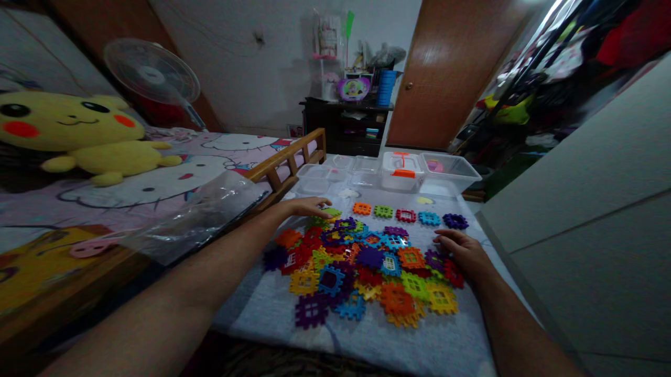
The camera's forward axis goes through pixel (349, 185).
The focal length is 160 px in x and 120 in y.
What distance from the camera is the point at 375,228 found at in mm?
437

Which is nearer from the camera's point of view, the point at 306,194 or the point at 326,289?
the point at 326,289

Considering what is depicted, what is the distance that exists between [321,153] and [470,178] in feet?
2.82

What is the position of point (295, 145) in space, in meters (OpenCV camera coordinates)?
(-0.238, -0.236, 0.718)

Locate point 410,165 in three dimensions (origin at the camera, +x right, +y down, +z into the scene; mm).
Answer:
(219, -96, 582)

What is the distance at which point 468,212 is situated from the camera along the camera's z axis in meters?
0.52

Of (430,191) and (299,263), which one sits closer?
(299,263)

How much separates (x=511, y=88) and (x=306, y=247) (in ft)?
4.33

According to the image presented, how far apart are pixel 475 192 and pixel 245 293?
6.064 ft

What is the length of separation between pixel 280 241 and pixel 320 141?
2.984 feet

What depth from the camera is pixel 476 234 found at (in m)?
0.44

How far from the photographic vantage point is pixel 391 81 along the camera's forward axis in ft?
4.81

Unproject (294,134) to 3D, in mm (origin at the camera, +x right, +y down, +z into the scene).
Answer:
(-829, -1022, 2444)

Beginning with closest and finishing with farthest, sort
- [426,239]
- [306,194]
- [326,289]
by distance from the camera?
[326,289] → [426,239] → [306,194]

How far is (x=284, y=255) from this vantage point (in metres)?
0.35

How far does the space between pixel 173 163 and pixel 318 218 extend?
915mm

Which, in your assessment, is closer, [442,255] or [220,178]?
[442,255]

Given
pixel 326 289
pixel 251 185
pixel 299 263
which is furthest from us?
pixel 251 185

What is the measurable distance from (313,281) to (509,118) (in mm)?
1921

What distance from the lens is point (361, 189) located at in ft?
1.96

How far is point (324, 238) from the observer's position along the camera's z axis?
1.230 feet

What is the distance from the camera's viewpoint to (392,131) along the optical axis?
2419mm

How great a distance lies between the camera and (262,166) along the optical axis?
0.57 m
